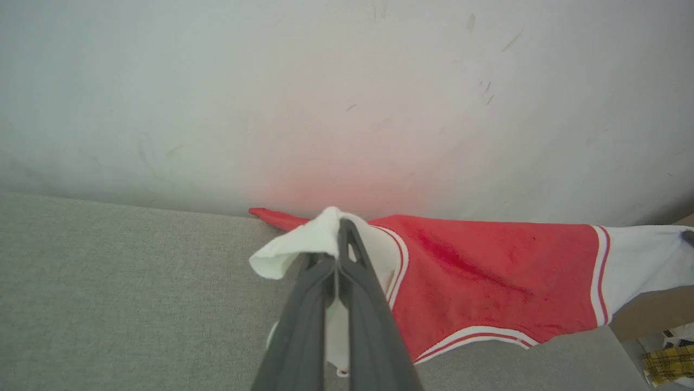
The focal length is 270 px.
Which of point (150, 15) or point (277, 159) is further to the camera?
point (277, 159)

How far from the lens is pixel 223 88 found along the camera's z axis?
29.7 cm

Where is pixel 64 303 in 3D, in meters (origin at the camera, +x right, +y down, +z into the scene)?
(-0.219, 0.091, 0.197)

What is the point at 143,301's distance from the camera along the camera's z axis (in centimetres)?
22.0

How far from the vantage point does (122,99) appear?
297 mm

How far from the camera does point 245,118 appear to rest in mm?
329

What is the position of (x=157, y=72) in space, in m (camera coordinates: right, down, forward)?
(-0.199, -0.122, 0.278)

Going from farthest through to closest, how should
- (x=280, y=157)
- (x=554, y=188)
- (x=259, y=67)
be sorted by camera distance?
(x=554, y=188) → (x=280, y=157) → (x=259, y=67)

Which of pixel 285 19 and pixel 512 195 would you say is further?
pixel 512 195

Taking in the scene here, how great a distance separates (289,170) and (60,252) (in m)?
0.256

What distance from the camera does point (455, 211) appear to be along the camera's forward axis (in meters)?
0.520

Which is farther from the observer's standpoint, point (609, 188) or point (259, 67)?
point (609, 188)

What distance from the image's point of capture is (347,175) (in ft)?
1.372

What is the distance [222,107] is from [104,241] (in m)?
0.181

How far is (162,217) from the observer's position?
0.284 meters

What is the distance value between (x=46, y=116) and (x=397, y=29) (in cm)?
41.7

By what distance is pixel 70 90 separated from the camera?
0.926ft

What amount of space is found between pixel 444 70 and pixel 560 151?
0.275 meters

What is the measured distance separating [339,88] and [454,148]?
0.650 feet

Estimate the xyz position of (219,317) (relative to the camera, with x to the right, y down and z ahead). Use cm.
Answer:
(-11.0, 11.4, 23.2)

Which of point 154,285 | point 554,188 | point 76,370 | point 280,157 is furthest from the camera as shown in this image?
point 554,188

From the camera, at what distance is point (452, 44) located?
11.07 inches

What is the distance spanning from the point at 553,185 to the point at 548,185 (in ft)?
0.040
